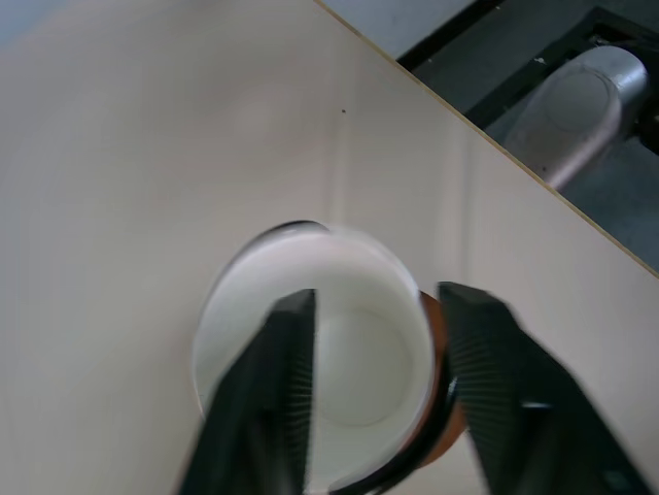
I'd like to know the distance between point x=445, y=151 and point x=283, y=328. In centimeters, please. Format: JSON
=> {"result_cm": 21.9}
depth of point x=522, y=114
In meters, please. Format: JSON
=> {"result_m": 0.433}
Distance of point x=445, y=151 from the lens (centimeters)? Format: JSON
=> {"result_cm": 26.5}
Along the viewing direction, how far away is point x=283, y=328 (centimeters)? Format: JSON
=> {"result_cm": 7.9}
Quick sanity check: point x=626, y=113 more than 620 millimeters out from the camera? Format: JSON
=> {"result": false}
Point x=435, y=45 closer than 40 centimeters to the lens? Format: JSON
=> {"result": false}
